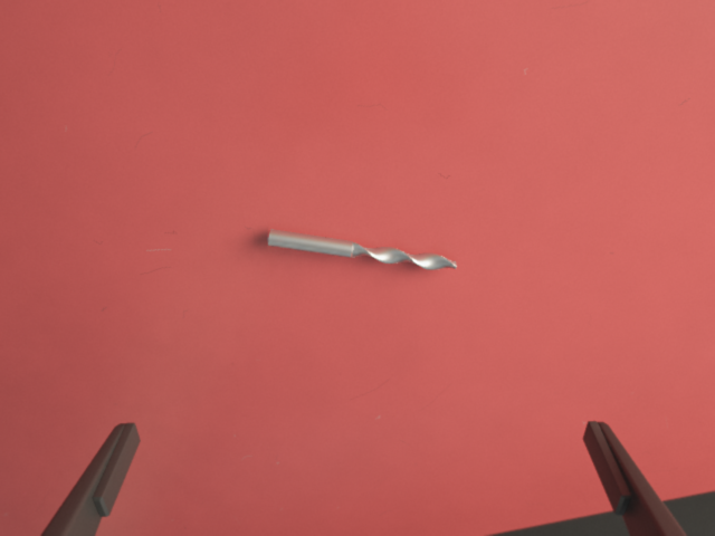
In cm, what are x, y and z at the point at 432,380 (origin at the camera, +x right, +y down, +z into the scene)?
(3.3, 5.0, 24.7)

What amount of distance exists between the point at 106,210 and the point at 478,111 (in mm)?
137

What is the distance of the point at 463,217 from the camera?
20.2 centimetres

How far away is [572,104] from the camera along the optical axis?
179mm

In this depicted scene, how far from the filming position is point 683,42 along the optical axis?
16.8 centimetres

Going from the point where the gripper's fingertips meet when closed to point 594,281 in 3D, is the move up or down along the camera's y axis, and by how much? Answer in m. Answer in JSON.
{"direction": "up", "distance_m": 0.034}

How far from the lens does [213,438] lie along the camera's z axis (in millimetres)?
274

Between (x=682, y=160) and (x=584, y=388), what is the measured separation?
0.107 m

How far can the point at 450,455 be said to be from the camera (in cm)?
27.4

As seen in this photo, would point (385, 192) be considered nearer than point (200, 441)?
Yes

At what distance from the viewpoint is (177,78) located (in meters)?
0.179

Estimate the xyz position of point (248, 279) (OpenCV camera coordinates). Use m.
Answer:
(-0.043, 0.005, 0.221)

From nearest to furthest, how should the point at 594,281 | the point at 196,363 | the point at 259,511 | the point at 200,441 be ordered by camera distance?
1. the point at 594,281
2. the point at 196,363
3. the point at 200,441
4. the point at 259,511

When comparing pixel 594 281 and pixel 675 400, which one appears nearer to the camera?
pixel 594 281

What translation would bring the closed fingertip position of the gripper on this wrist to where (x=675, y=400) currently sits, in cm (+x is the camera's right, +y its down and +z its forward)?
(14.0, 2.0, 11.4)

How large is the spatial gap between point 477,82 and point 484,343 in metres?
0.109

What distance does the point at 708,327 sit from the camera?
22.6 cm

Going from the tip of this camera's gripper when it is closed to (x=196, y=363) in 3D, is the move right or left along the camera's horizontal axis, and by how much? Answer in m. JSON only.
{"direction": "left", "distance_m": 0.072}

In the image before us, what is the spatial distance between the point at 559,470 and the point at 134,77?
0.839 ft

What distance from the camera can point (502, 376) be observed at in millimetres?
245

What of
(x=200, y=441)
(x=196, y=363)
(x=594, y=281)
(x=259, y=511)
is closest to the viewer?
(x=594, y=281)

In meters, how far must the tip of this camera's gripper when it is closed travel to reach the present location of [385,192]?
0.092

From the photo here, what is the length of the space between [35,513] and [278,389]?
178mm

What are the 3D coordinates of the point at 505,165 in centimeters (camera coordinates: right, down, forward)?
(5.1, -3.5, 19.1)

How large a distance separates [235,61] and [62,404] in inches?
7.37

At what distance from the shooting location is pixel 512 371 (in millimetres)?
243

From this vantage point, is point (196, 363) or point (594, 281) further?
point (196, 363)
